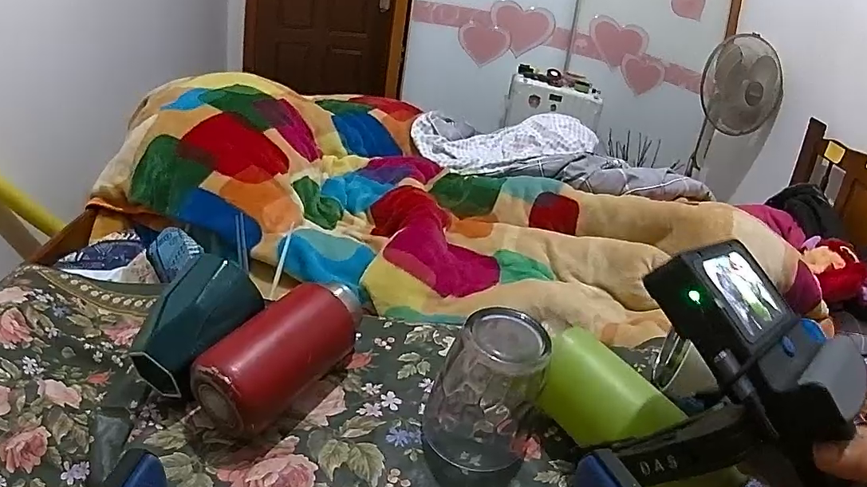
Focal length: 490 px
Input: The red bottle at [278, 353] gets reached by a sideways scan starting at the image centre if the scan goes which way, right or left?
Output: left
Input: Which side of centre would the green cup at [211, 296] appear on in a copy of this photo wrongly mirrored left-to-right twice, right or left?
Output: left
Input: Which half of the photo would a careless crop have to discard to lose the green cup, left or right?
Output: left
